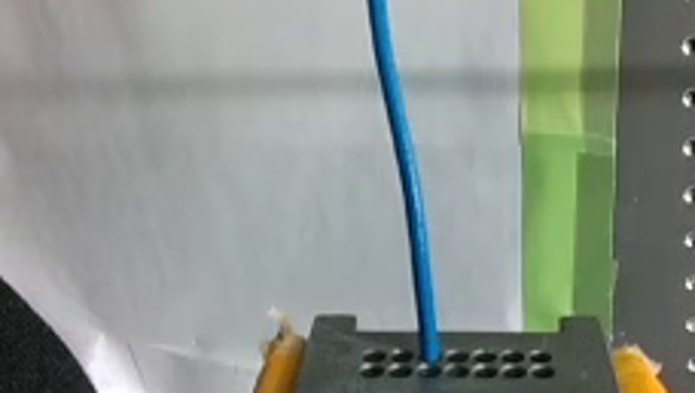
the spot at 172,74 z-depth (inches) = 18.3
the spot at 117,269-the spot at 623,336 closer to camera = spot at 623,336
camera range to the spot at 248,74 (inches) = 17.5
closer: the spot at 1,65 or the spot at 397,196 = spot at 397,196
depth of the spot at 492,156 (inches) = 15.5
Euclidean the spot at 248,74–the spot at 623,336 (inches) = 8.4
